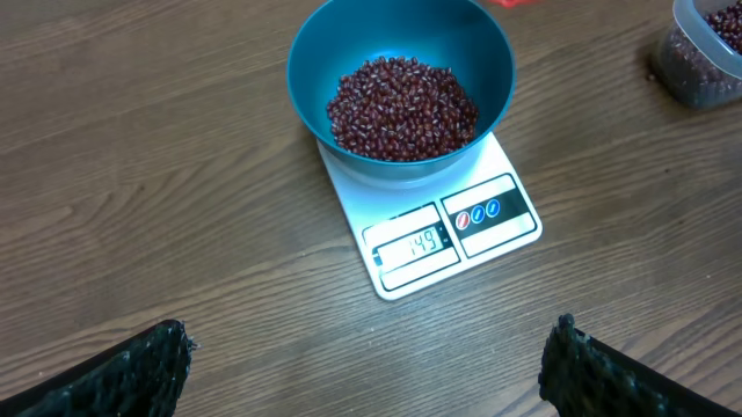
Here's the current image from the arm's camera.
[request] how much do we shift the wrist sideways to center the fingers on the white scale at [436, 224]
(in mm) Format: JSON Count right as positive.
[reply] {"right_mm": 54}
[request] wrist cam: the blue bowl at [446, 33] above or below the jaws' center line, how far
(in mm) Format: JSON Positive means up.
[reply] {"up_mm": 67}
[request] left/right distance from the fingertips to the blue bowl
(in mm) Format: JSON Use signs: + is right.
[reply] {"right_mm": 65}
[request] I need the approach-axis distance from the fingertips to the blue bowl. (in mm) Format: JSON
[reply] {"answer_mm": 289}
